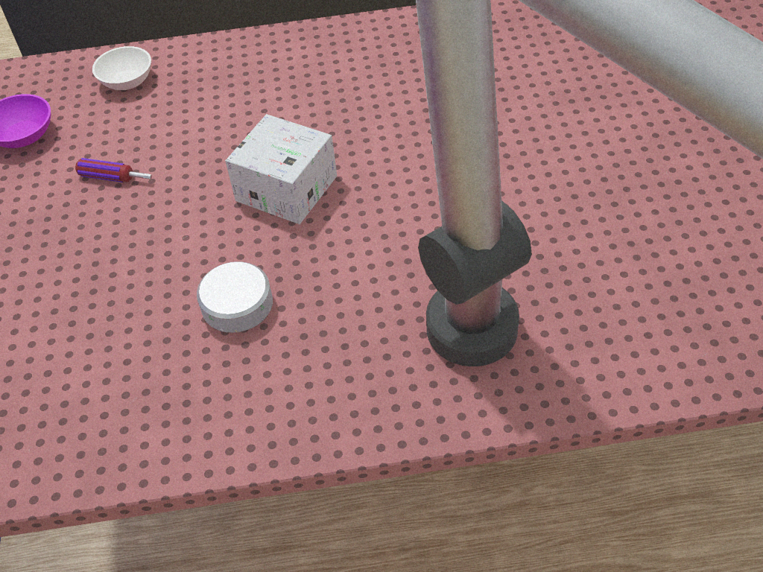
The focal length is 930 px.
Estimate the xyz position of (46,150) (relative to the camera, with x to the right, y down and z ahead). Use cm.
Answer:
(-46.9, -19.0, 129.5)

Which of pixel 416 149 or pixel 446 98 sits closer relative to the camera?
pixel 446 98

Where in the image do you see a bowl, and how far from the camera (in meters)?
(122, 68), 1.392 meters

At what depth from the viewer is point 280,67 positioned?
1382 mm

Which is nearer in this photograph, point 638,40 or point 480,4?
point 638,40

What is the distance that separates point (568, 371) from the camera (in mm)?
1016

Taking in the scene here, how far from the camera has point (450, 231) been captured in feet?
2.96

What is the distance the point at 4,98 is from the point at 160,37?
0.39 m

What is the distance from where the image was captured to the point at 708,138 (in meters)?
1.23

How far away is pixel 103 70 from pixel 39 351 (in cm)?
49.8

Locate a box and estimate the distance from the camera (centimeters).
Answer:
(282, 168), 113.8 centimeters

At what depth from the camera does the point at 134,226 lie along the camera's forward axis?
1.19 metres

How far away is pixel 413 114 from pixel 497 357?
432 millimetres

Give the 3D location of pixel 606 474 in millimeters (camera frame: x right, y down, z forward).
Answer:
(449, 376, 1843)

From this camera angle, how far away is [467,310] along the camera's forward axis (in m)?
0.98

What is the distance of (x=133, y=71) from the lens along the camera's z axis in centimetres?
138.9

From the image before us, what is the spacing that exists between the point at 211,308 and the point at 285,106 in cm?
39.6

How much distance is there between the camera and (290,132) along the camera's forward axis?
117.8 centimetres

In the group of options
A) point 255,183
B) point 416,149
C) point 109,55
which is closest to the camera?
point 255,183
